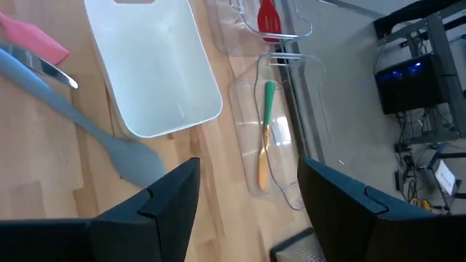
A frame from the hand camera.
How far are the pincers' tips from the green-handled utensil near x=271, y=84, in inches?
approx 16.5 inches
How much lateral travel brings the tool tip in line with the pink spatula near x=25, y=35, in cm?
My estimate is 27.4 centimeters to the left.
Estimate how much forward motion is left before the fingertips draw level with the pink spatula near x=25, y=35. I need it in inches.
Looks like 8.9 inches.
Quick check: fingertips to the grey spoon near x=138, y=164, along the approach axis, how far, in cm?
About 21.1 centimeters, forward only.
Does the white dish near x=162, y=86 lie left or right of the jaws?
Left, no doubt.
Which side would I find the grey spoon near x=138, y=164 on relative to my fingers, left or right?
Left, judging by the image.
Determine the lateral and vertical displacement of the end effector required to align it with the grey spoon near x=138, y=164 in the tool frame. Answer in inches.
Go 5.8 inches to the left and 4.6 inches down.
